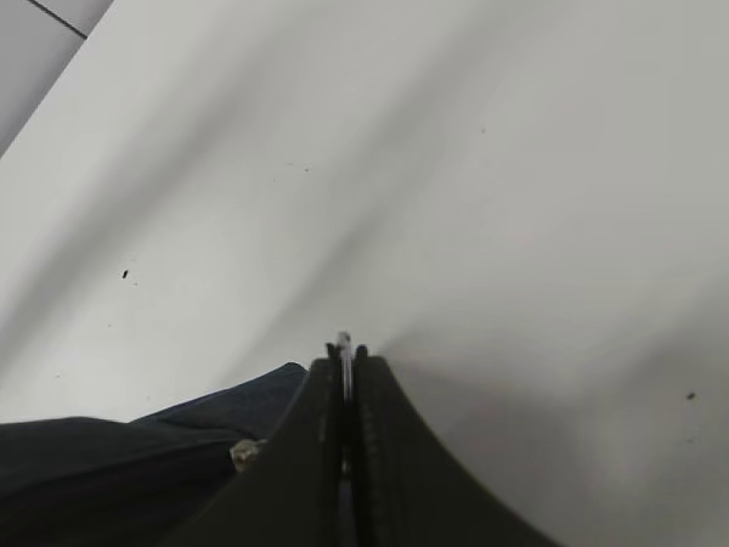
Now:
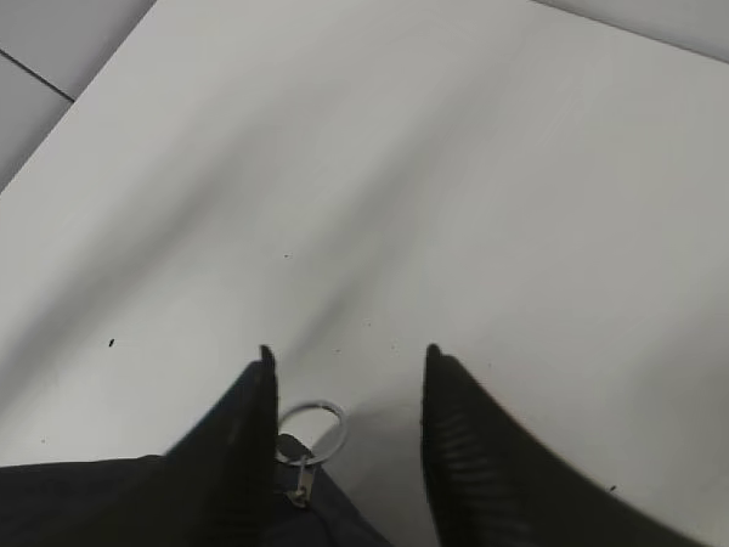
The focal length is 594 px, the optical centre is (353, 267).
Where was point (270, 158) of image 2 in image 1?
[286, 73]
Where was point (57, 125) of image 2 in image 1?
[71, 63]
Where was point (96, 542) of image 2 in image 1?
on the gripper
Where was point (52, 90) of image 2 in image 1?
[66, 27]
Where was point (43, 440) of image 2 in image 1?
[59, 374]
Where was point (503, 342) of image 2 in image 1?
[543, 241]
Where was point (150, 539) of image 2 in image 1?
on the gripper
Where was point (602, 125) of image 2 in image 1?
out of view
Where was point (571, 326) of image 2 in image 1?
[623, 218]
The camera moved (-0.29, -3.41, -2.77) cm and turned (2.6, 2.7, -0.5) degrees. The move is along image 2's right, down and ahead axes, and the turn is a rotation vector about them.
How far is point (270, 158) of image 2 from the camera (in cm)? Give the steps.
Same point in image 1: (286, 73)
Lens distortion: small
Without the rotation = (286, 73) rotated by (-2.6, -2.7, 0.5) degrees = (260, 101)
Shift in y = 101 - 158 = -57 px
Pixels from centre = 101 - 267 = -166 px
Depth = (focal length × move down - pixels from centre × move ahead) / shift = (594 × (-3.41) - (-166) × (-2.77)) / (-57) = (-2025.54 - 459.82) / (-57) = -2485.36 / (-57) = 43.6 cm
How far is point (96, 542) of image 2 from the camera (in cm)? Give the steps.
Same point in image 1: it moves with the camera, so can't triangulate
Depth by eye ≈ 6.2 cm
